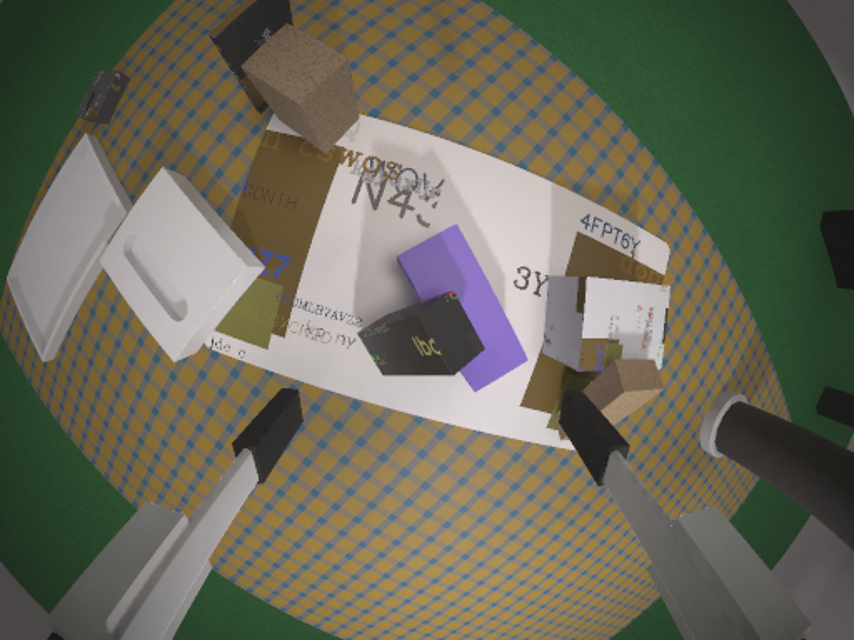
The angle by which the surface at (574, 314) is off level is 90°.
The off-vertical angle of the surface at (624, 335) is 90°.
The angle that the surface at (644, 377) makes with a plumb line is 48°.
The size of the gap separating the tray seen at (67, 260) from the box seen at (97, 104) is 1.7 centimeters.
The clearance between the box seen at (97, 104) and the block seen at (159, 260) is 15.2 centimeters.
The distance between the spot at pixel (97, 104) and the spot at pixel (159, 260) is 22.8 centimeters.
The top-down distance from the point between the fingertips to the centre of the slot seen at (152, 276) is 22.3 centimeters.
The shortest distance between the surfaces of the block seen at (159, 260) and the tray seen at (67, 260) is 2.0 centimeters.
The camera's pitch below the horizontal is 81°.
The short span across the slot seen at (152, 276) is 2.1 centimeters.
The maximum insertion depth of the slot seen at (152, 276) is 1.3 centimeters.
